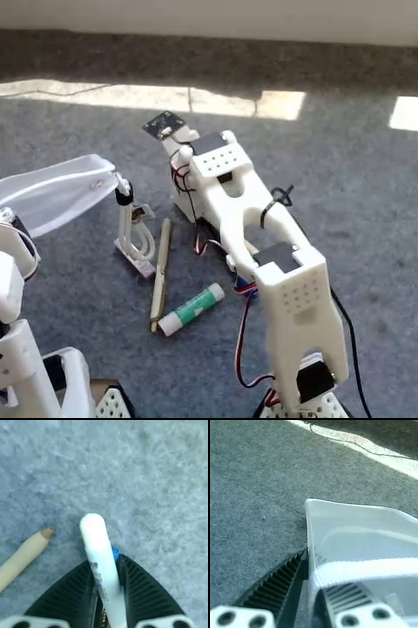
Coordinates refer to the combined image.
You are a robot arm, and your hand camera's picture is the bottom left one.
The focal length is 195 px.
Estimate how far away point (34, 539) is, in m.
0.110
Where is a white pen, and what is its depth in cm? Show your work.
Position in the image: (98, 550)
Endpoints: (93, 575), (116, 568)
Span in the image = sqrt((116 - 93)**2 + (575 - 568)**2) = 24 px
Physical span ~ 1.3 cm
Depth = focal length * physical span / span in the image = 195 * 1.3 / 24 = 10.6 cm
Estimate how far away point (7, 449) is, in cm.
9.9
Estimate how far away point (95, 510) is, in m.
0.110
